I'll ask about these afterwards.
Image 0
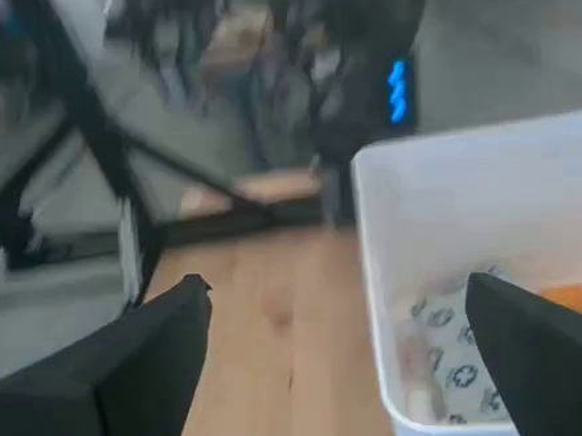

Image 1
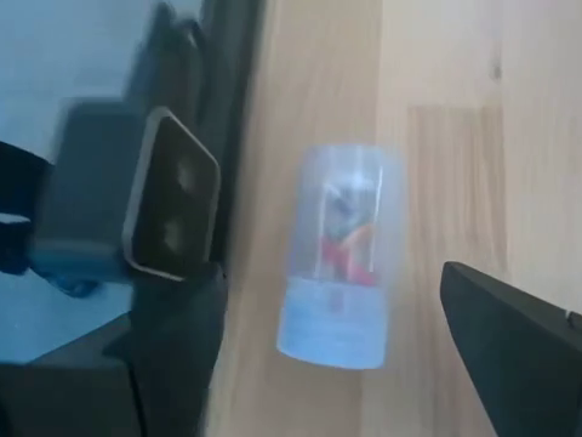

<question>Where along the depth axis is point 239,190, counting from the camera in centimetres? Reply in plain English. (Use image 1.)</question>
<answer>Maybe 15.0 cm.</answer>
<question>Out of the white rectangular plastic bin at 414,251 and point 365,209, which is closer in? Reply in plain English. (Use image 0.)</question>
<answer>I'd say point 365,209.</answer>
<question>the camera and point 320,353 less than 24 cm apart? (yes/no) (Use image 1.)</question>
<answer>Yes</answer>
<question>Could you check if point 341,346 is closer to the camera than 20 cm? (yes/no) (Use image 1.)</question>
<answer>Yes</answer>
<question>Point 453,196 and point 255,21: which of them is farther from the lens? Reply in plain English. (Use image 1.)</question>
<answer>Probably point 255,21.</answer>
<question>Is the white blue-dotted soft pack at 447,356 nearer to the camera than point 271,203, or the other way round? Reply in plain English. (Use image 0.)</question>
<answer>The white blue-dotted soft pack at 447,356, by the look of it.</answer>
